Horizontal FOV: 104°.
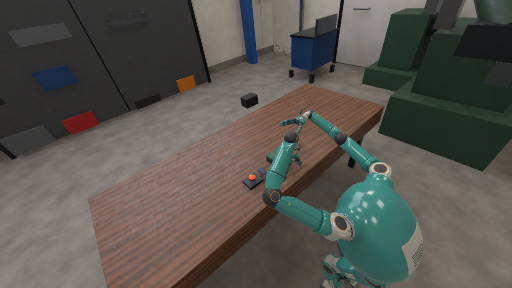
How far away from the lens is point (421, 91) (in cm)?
266.5

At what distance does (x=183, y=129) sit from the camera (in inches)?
149.19

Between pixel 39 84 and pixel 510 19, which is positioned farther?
pixel 39 84

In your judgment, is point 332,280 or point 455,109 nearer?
point 332,280

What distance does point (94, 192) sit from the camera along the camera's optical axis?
2.76 m

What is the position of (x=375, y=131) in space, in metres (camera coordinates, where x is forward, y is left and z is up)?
(3.162, -1.878, 0.196)

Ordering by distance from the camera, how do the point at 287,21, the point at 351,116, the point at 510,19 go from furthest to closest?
the point at 287,21 → the point at 351,116 → the point at 510,19

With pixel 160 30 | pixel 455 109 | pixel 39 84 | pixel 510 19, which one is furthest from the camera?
pixel 160 30

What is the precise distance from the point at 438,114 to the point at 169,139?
3.93 metres

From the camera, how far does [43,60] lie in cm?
333.7

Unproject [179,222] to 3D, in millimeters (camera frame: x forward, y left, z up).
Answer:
(1279, 486, -499)

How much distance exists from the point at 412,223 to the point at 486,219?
187.3 cm

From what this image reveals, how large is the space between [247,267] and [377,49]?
5.30 m

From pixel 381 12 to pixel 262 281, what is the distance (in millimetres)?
5472

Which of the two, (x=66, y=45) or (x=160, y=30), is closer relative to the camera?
(x=66, y=45)

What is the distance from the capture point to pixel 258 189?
1.42 m

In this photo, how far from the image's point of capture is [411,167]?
2.54 m

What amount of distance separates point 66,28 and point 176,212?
13.357ft

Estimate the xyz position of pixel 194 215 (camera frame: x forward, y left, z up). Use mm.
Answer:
(1307, 400, -464)

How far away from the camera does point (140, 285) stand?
3.354ft

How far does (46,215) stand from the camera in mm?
2541

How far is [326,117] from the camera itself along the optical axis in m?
2.03

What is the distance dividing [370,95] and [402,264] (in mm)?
3886
